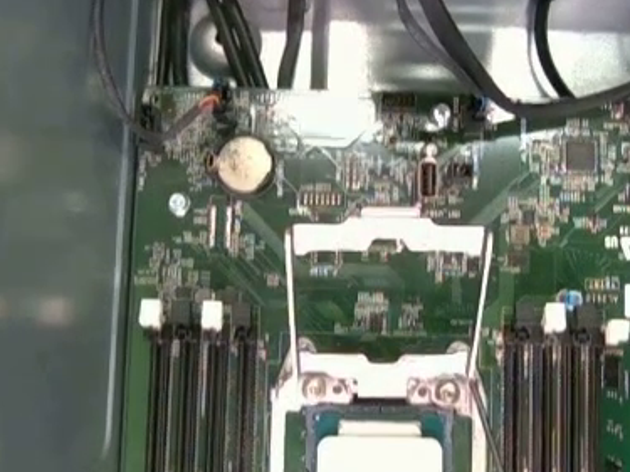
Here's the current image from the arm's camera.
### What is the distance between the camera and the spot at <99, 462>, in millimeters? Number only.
223

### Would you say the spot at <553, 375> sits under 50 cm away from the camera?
yes

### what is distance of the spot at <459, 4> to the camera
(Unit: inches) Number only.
10.5

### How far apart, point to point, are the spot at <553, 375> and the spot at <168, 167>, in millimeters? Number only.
157

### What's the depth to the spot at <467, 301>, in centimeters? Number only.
23.6

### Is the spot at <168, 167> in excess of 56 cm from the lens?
no

